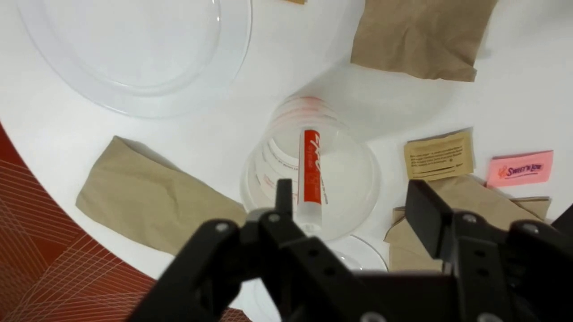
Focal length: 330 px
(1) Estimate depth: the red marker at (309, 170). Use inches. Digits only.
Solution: 9.7
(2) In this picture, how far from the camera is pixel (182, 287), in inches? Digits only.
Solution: 3.4
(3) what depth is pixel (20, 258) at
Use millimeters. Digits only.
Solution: 710
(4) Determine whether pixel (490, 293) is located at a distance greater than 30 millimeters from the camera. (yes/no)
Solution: yes
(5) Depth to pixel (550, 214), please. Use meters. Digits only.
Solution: 0.358
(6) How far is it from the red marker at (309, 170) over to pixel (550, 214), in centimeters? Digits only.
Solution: 29.6
